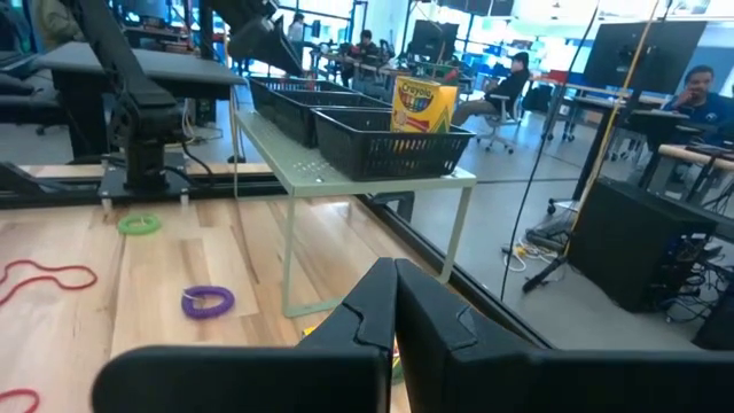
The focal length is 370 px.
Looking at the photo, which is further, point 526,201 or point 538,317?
point 526,201

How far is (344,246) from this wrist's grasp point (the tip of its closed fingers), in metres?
0.454

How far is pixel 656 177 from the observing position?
2309mm

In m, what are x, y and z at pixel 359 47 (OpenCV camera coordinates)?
(-0.058, -1.992, 4.585)

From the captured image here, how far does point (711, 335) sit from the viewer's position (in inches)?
70.87

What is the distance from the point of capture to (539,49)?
14.790ft

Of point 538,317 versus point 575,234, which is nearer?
point 538,317

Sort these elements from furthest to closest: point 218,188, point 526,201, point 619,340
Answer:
point 526,201 → point 619,340 → point 218,188

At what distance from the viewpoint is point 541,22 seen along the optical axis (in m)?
4.420

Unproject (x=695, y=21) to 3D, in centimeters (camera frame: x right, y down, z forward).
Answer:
(198.7, -112.5, 221.4)

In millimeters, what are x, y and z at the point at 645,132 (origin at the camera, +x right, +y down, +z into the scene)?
(1860, -506, 2437)

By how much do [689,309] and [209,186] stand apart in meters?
2.546

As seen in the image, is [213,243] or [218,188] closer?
[213,243]

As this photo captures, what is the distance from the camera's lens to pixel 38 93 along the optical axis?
2.843ft

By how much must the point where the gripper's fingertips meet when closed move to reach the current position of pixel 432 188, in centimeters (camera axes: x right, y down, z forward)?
(6.7, -4.1, 31.2)

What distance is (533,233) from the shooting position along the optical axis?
8.750ft

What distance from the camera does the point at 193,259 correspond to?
18.62 inches

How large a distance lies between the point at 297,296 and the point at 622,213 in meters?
2.155

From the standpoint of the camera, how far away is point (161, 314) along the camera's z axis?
1.241 ft

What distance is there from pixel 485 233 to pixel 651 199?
98.9cm

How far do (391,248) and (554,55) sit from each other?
4874mm

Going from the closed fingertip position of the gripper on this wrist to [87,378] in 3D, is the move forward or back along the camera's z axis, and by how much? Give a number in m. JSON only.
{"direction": "forward", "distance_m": 0.193}

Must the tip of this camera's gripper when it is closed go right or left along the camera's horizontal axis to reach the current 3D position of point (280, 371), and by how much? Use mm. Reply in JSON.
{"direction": "left", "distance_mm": 18}

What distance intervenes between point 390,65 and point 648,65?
2883mm

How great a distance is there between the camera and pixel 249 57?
1.468 feet

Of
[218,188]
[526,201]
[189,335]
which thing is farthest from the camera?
[526,201]

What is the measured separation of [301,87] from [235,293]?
338 millimetres
